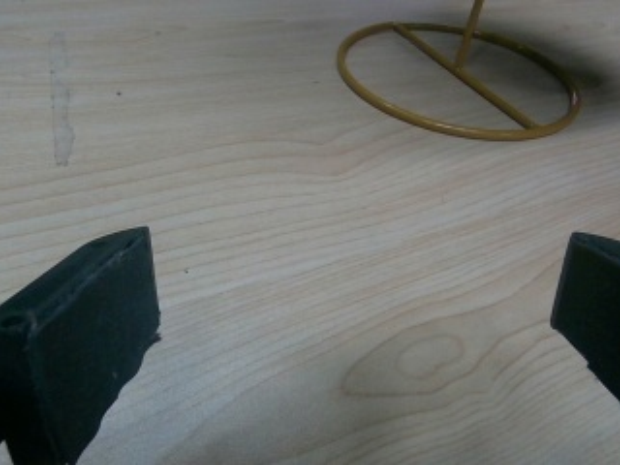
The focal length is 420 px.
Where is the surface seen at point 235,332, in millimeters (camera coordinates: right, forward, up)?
(-25, 140, -33)

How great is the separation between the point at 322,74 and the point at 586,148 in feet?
0.537

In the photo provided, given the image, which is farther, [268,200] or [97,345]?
[268,200]

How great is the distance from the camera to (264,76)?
26.6 centimetres

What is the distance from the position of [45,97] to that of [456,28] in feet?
0.995

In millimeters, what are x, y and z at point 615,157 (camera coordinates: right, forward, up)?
(171, 231, 42)

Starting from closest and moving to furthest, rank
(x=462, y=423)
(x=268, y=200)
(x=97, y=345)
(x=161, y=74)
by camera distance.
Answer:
(x=97, y=345) < (x=462, y=423) < (x=268, y=200) < (x=161, y=74)

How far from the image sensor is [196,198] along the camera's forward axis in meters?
0.183

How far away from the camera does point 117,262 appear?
74mm

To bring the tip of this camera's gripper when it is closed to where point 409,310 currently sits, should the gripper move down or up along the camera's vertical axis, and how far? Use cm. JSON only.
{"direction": "down", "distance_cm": 2.1}

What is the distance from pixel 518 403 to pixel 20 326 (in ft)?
0.436

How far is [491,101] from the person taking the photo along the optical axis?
26.6 cm

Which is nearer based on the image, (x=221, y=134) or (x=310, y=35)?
(x=221, y=134)

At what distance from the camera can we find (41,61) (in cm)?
25.8

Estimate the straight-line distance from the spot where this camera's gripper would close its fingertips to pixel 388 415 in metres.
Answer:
0.049

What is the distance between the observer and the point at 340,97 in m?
0.254

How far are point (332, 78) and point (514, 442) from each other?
8.89 inches

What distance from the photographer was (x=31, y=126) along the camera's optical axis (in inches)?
8.30

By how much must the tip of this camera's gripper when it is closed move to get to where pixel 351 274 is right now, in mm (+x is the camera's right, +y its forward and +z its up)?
(5, 47, -8)

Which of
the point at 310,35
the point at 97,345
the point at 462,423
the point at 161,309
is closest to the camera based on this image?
the point at 97,345

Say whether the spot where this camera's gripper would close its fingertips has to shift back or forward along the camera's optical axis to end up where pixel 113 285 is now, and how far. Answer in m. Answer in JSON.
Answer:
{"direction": "back", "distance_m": 0.040}

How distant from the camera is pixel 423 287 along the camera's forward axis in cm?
15.8

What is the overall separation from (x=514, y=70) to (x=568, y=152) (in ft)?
0.325

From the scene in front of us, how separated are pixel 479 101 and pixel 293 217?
16.2 centimetres

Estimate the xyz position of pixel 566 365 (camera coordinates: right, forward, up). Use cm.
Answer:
(8.6, 13.9, -4.5)

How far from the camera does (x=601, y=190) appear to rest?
20.9 cm

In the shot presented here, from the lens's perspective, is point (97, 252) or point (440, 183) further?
point (440, 183)
